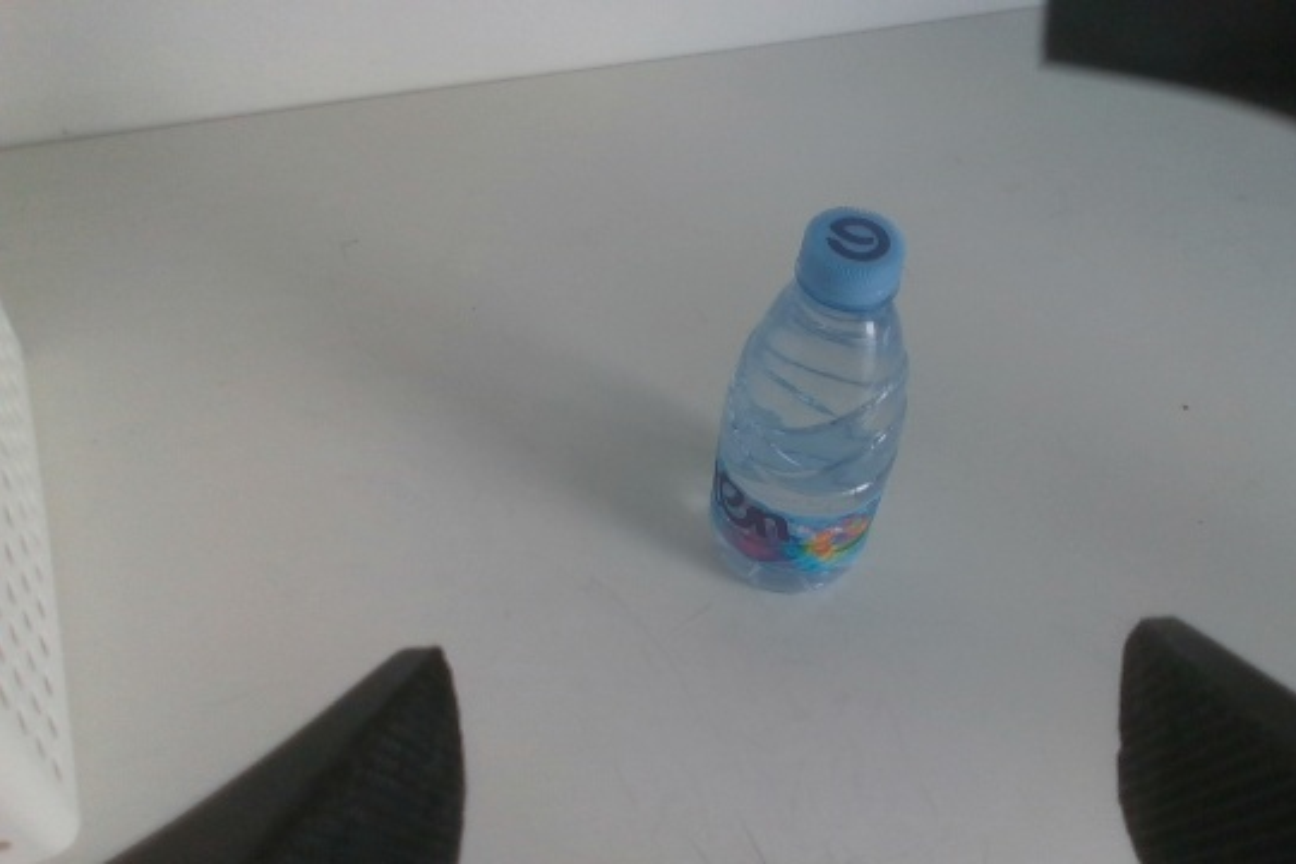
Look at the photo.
Would the bottle make it through a 3 centimeters-wide passage? Write 1 for yes and 0 for no. Answer: 0
How far does the bottle lie from the point of view of this shot in cm? Answer: About 33.8 centimeters.
